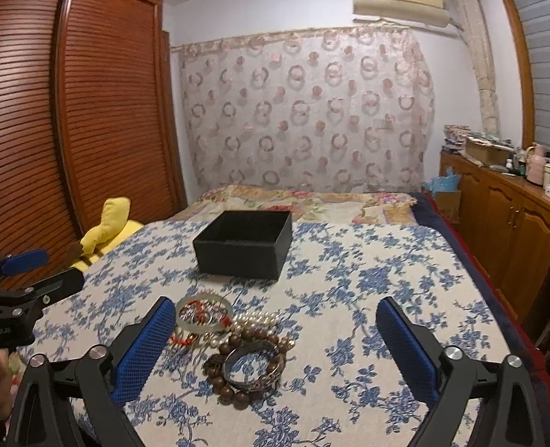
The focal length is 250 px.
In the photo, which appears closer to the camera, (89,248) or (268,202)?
(89,248)

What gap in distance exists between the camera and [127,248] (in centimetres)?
47.8

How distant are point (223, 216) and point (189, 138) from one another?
2.163 metres

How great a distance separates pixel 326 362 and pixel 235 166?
2.268 metres

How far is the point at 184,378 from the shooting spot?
20.4cm

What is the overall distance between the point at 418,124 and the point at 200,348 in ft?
7.503

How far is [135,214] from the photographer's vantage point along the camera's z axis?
113.4 centimetres

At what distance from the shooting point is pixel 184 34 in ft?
6.159

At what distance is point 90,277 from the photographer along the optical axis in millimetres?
378

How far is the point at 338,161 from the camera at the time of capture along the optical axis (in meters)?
2.135

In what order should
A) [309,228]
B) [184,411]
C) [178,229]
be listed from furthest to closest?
[178,229] > [309,228] > [184,411]

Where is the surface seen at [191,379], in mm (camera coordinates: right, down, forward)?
(-84, 154, 204)

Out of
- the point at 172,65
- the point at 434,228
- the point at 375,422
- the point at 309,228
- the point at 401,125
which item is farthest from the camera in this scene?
the point at 172,65

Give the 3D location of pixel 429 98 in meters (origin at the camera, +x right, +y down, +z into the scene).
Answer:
(1.348, -1.108, 1.690)

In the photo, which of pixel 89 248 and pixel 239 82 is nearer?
pixel 89 248

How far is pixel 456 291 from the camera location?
0.898 feet

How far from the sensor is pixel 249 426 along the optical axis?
15.8cm

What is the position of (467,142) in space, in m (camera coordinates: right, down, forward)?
(1.436, -0.619, 1.390)

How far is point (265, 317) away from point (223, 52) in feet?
7.886

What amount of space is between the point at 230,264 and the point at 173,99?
91.23 inches

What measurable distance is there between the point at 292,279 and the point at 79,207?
0.925 metres

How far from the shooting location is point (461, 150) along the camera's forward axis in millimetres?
1525
